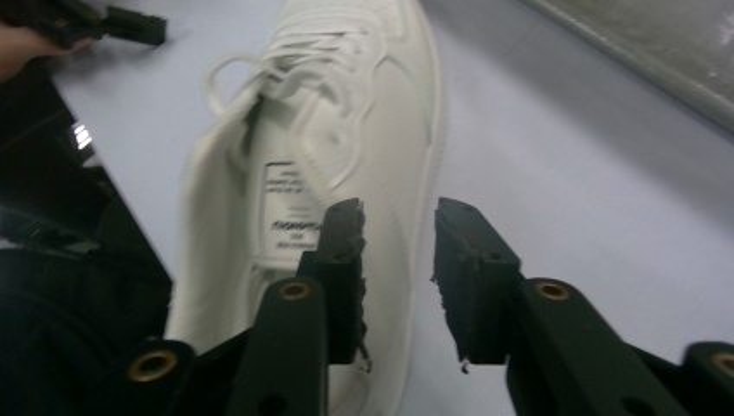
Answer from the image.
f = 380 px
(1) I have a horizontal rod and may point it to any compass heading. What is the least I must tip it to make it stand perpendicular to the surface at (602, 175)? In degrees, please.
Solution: Around 90 deg
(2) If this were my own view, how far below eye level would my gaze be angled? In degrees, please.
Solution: Around 68 deg
